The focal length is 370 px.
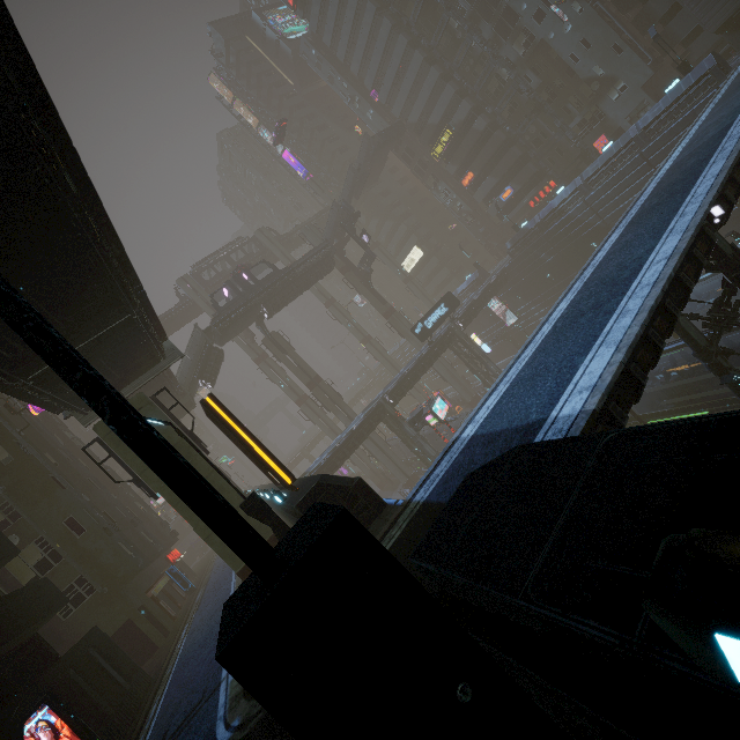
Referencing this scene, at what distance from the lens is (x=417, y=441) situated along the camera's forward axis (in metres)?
39.4

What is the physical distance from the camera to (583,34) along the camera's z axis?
3975cm

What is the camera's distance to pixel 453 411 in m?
58.3

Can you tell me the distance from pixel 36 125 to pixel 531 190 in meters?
56.2

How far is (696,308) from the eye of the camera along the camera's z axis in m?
23.0

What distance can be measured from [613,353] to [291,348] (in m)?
43.4

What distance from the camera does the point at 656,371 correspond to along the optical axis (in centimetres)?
2133

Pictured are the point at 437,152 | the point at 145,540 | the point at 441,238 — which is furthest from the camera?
the point at 441,238

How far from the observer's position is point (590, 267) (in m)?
14.3

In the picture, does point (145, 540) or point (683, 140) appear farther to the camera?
point (145, 540)

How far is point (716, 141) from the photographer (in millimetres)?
14578

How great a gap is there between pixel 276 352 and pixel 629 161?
4180 centimetres

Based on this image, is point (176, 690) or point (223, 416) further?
point (176, 690)

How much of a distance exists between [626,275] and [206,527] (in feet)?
55.2

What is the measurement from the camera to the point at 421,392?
2530 inches

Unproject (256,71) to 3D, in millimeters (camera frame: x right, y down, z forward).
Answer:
(-22278, -58465, 72375)

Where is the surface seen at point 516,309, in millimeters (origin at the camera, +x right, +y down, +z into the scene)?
(21285, -8834, 53844)

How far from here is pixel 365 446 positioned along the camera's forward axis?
47.8 meters

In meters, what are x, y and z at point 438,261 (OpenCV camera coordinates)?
(13.70, -21.53, 73.69)

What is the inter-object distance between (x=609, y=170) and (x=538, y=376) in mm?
37870

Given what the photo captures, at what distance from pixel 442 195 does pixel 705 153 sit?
52.5 meters

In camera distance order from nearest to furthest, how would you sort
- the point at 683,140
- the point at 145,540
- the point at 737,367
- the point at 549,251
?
the point at 737,367
the point at 683,140
the point at 145,540
the point at 549,251
